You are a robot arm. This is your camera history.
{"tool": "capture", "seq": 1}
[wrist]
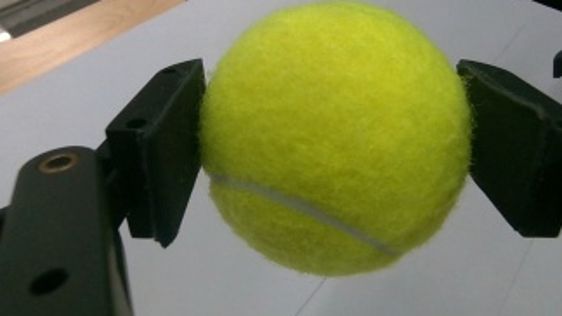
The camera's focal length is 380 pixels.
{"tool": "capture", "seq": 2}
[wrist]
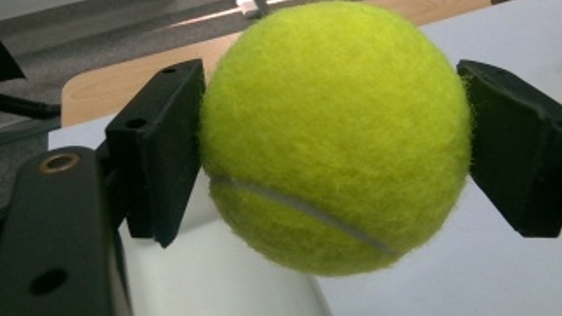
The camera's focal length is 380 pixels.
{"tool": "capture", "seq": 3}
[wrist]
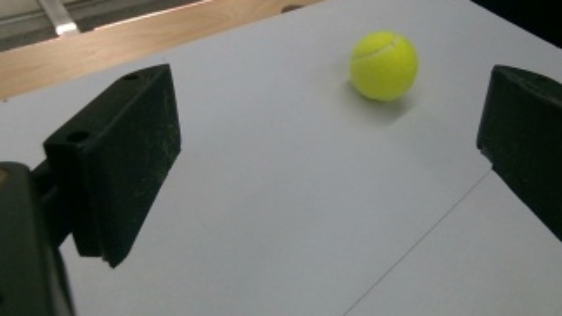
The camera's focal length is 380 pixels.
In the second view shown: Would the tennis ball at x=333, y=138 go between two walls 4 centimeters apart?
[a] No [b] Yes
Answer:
a
